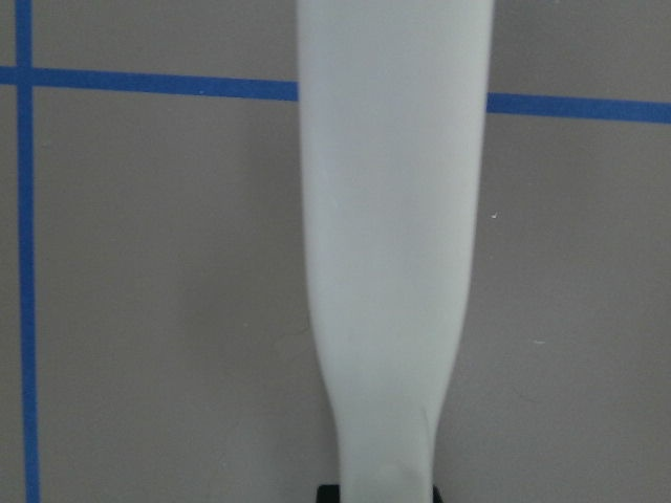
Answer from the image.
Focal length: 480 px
sensor-to-spot at pixel 91,33 distance: 10.5 inches
the spot at pixel 537,240 distance from lens: 10.1 inches
measured distance the spot at pixel 553,388 to the spot at pixel 91,33: 12.7 inches
true distance the spot at pixel 15,195 to the spot at pixel 448,472: 11.9 inches
the spot at pixel 448,472 camera range: 11.1 inches
the spot at pixel 15,195 depth (from camera): 11.3 inches
distance from camera to the spot at pixel 13,244: 11.5 inches
